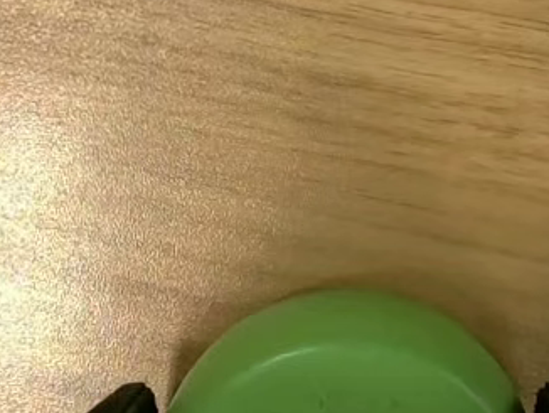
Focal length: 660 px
> I'd like the distance from the camera to pixel 319,19. Roughly is fine.
9 cm from the camera.
> what is distance of pixel 445,53 to the camera
Roughly is fine.
I'd say 9 cm.
> distance pixel 440,206 and pixel 445,53
Roughly is fine.
That's roughly 2 cm.
> Please report the distance between the lens and pixel 440,206. Roughly is fine.
Approximately 10 cm.
> How far into the scene is pixel 431,209, counting from the camera? Roughly is fine.
I'd say 10 cm.
> What is the distance between the camera and pixel 423,107? Roughly is fine.
Depth: 9 cm.
> At what distance from the camera does pixel 5,348 appear? Roughly is fine.
Maybe 11 cm.
